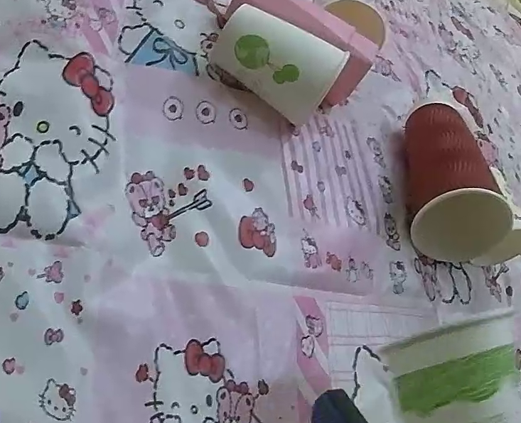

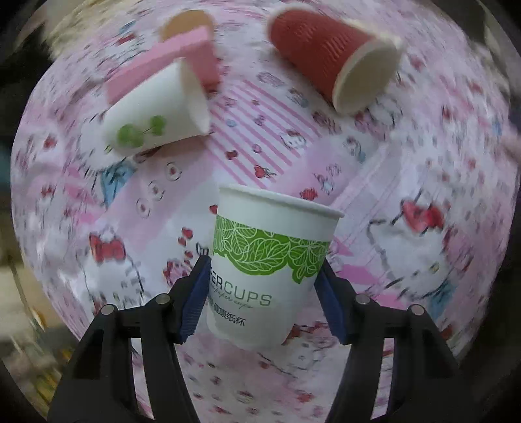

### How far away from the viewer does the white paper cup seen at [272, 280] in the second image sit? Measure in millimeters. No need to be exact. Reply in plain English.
The estimated depth of the white paper cup seen at [272, 280] in the second image from the camera is 85 millimeters.

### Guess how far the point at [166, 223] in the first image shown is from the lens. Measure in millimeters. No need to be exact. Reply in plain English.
The estimated depth of the point at [166, 223] in the first image shown from the camera is 244 millimeters.

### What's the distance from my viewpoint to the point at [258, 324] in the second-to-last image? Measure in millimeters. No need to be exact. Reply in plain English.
The point at [258, 324] in the second-to-last image lies at roughly 243 millimeters from the camera.

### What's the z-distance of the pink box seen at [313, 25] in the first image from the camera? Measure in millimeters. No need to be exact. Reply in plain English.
The pink box seen at [313, 25] in the first image has a depth from the camera of 324 millimeters.

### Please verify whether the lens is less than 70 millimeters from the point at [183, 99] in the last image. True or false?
False.

